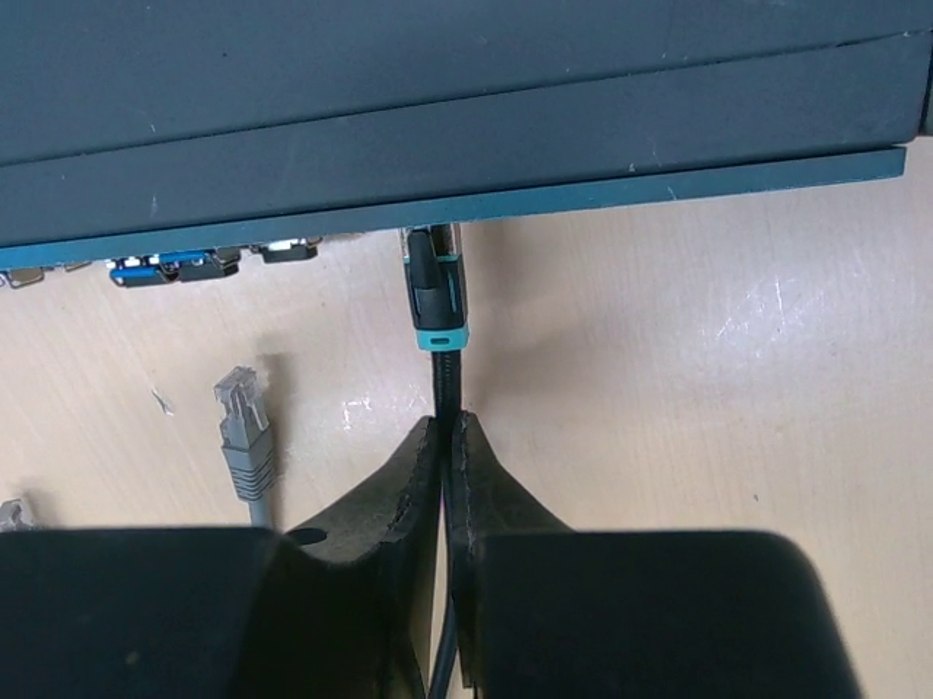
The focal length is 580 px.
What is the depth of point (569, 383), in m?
0.163
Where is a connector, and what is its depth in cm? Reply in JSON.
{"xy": [432, 255], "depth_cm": 12.1}
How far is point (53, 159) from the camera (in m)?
0.114
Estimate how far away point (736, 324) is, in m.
0.151
